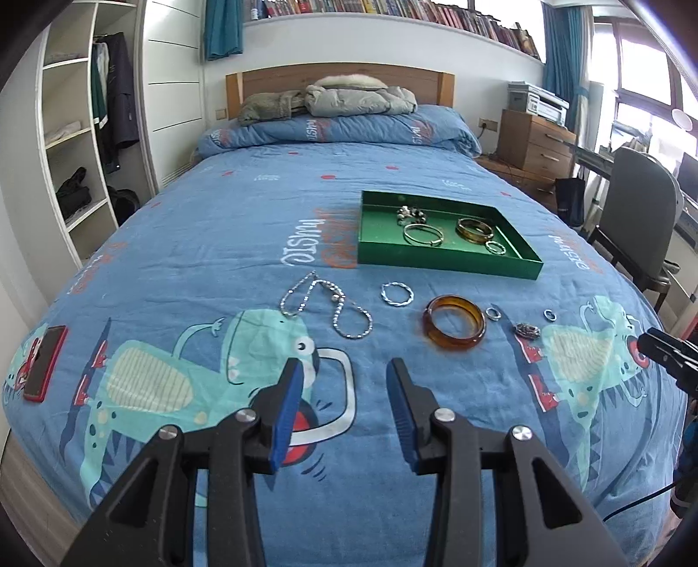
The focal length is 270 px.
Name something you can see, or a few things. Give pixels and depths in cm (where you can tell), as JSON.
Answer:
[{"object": "green tray", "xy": [444, 264], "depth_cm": 35.9}, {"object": "silver bead necklace", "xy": [340, 299]}, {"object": "watch", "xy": [527, 329], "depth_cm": 27.6}, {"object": "chair", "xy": [637, 217]}, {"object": "amber bangle", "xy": [453, 322]}, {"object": "twisted silver bangle", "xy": [396, 293]}]

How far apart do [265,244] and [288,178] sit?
1.249ft

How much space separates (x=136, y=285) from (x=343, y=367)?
0.373 meters

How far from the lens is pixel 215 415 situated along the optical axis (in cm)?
21.3

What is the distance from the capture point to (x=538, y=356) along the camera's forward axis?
253 mm

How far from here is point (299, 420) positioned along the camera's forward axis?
8.49 inches

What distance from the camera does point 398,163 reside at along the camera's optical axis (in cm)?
87.9

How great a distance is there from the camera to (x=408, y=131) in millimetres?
1191

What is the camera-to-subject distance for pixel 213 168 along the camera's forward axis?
0.910 meters

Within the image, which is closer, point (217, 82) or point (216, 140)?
point (216, 140)

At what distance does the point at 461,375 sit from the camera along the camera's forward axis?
0.798 ft

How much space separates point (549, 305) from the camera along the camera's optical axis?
31.4 centimetres

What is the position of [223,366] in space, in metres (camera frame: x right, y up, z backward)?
(-0.128, -0.076, -0.252)

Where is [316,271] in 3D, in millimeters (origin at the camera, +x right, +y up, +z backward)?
(-39, 30, -359)

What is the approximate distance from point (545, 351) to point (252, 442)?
0.331 metres

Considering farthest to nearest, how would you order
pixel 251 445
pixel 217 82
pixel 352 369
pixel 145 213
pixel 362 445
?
pixel 217 82 → pixel 145 213 → pixel 352 369 → pixel 362 445 → pixel 251 445

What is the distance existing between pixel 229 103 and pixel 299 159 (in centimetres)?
115.8

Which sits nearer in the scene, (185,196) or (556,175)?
(185,196)
